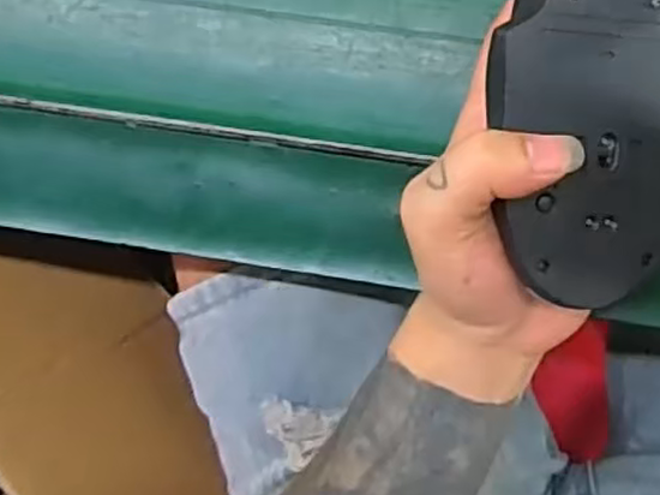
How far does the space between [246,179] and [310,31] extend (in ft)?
0.229

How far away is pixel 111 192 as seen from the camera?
0.366m

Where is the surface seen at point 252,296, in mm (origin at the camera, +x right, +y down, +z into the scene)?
(-37, 23, 436)

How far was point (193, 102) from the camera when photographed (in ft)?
1.257

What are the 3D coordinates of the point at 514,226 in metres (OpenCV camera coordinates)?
(0.061, -0.007, 0.264)

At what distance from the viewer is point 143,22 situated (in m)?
0.373

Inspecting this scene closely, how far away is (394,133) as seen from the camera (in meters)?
0.350

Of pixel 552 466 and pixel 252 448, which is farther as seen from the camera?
pixel 552 466

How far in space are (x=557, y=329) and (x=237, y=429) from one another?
21.1 cm

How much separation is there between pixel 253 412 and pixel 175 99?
0.167 metres

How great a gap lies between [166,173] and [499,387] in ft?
0.539

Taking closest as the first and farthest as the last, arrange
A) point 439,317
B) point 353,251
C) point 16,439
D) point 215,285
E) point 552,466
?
1. point 439,317
2. point 353,251
3. point 215,285
4. point 552,466
5. point 16,439

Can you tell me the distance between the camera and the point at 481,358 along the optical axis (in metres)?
0.306

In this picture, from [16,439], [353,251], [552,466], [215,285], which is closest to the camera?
[353,251]

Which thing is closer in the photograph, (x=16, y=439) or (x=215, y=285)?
(x=215, y=285)

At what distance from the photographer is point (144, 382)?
2.083 ft

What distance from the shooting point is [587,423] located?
71.3 cm

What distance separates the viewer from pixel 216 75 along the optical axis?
371 millimetres

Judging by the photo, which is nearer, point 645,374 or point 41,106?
point 41,106

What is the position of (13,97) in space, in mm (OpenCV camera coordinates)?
(-140, -70, 392)

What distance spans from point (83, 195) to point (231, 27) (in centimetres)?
9.4

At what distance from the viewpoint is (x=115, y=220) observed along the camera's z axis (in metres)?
0.365

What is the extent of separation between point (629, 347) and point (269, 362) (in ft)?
0.839
